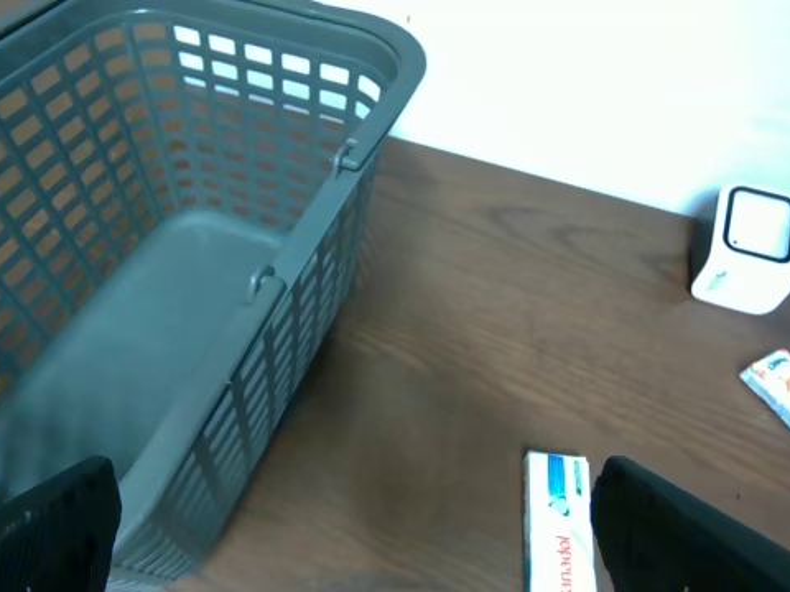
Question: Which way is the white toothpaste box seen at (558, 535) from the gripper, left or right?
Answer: right

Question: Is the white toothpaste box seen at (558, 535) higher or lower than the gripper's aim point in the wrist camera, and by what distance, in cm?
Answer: down: 28.7cm

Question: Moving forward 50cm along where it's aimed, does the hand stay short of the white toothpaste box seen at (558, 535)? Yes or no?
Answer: no

